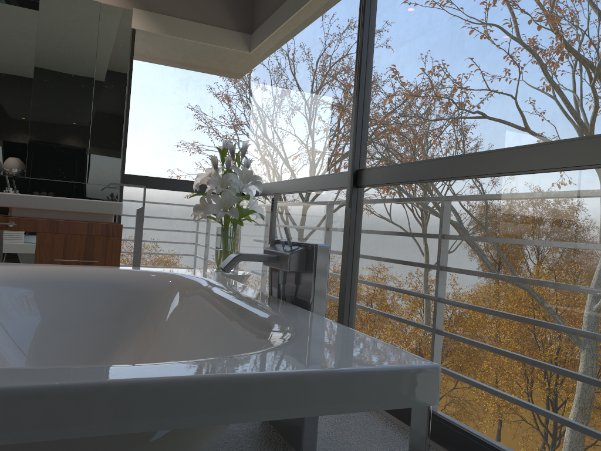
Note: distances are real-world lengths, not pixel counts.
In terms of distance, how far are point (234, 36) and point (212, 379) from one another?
3816 millimetres

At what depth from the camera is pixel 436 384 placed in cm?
107

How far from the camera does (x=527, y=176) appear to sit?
9.73 feet

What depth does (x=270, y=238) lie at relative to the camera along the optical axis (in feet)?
6.81

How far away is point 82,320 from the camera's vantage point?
7.83 ft

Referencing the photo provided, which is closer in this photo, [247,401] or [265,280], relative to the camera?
[247,401]

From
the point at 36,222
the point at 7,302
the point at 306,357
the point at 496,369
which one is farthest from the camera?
the point at 496,369

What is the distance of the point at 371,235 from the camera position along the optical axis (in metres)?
3.86

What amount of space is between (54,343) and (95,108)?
209cm

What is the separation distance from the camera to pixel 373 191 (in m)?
3.91

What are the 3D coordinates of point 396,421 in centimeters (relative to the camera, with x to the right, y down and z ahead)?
(39, 83, 214)

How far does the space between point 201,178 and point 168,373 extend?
7.50 ft

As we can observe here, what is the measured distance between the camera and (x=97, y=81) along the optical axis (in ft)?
12.5

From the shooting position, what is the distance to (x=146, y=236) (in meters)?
6.15

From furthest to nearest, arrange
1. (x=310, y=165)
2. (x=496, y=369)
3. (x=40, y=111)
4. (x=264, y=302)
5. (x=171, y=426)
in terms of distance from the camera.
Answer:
(x=496, y=369)
(x=310, y=165)
(x=40, y=111)
(x=264, y=302)
(x=171, y=426)

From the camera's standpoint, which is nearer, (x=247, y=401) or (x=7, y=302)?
(x=247, y=401)

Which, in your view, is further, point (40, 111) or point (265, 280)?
point (265, 280)

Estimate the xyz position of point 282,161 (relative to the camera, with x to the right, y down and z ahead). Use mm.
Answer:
(-197, -623, 5544)

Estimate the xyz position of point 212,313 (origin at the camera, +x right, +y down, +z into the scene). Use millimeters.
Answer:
(-331, 353, 1966)

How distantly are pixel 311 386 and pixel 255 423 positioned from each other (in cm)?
118

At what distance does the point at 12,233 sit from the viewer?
3.24 m

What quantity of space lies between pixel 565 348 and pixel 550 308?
800 inches

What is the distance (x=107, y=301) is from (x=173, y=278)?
1.04 ft
